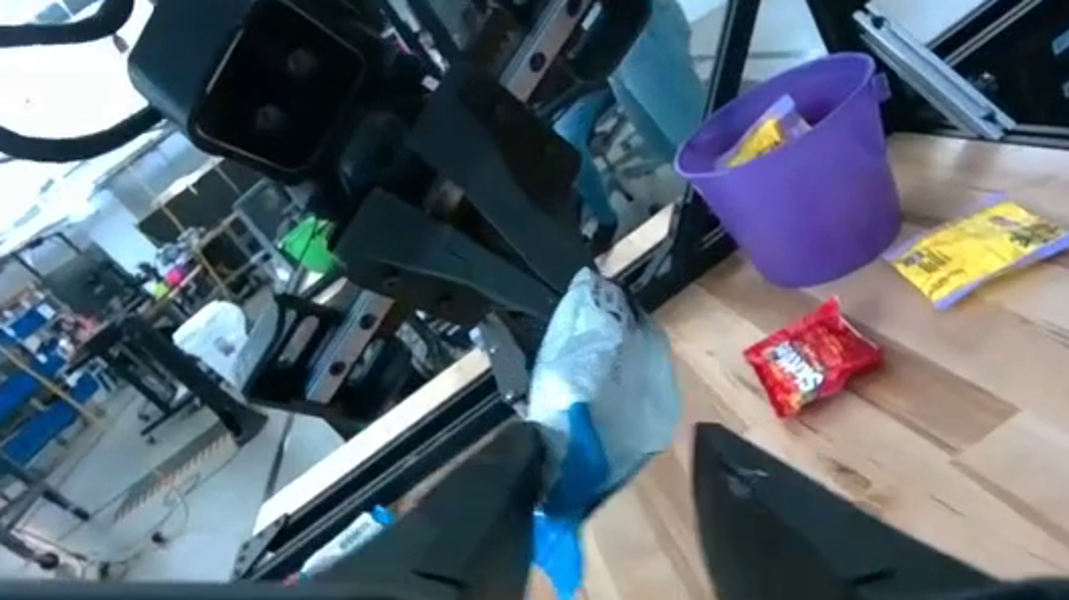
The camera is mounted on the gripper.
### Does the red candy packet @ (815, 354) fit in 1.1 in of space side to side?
No.

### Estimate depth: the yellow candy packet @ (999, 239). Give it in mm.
Roughly 388 mm from the viewpoint.

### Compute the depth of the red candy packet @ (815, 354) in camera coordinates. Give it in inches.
The camera is 16.0 in from the red candy packet @ (815, 354).

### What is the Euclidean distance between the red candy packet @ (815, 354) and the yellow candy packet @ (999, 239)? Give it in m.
roughly 0.126 m

